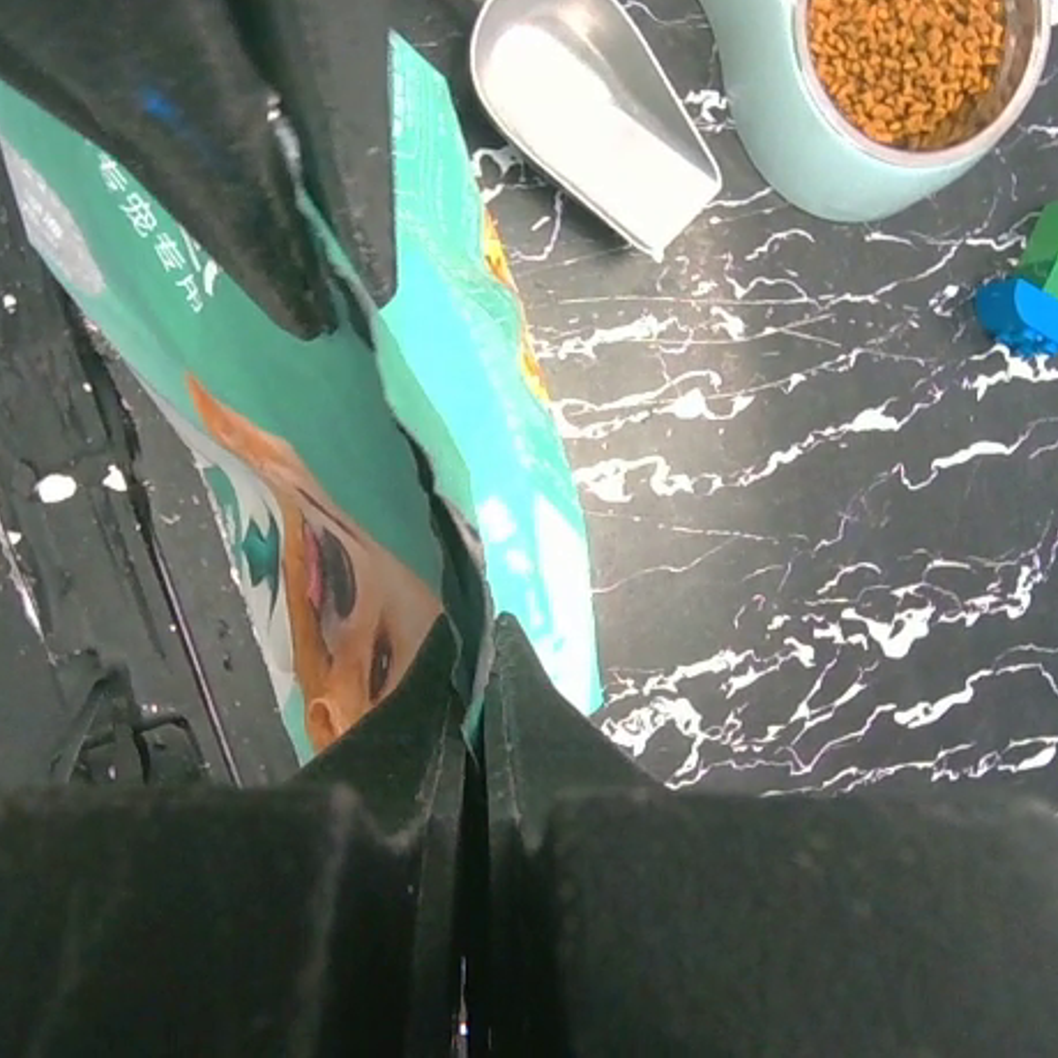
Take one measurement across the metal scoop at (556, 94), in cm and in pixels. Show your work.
Real size ≈ 7.7 cm
Edge pixels: (512, 139), (630, 22)
Apparent size = sqrt((630 - 512)^2 + (139 - 22)^2) = 166 px
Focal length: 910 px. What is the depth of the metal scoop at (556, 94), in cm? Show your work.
Depth = focal length * real size / apparent size = 910 * 7.7 / 166 = 42.2 cm
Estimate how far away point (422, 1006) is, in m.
0.061
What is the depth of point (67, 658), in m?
0.451
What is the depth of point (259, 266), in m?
0.096
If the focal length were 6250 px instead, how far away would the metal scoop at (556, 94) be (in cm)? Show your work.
Depth = focal length * real size / apparent size = 6250 * 7.7 / 166 = 289.9 cm
